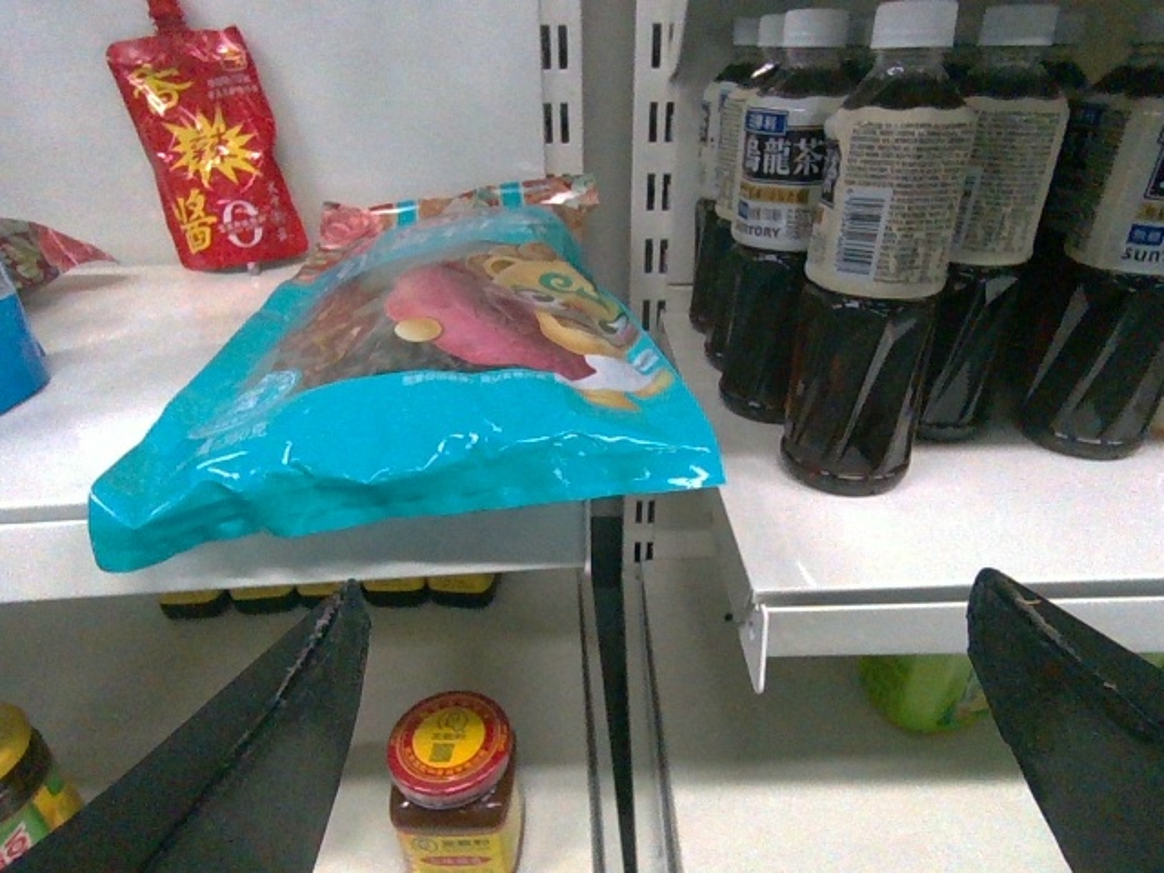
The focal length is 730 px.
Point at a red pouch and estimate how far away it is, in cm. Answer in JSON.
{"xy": [191, 91], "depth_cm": 49.0}
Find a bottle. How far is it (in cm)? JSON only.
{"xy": [899, 135], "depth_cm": 28.0}
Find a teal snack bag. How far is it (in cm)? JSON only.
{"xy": [442, 371], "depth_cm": 26.9}
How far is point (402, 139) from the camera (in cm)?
52.6
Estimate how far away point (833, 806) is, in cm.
49.9
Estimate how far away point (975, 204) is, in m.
0.340
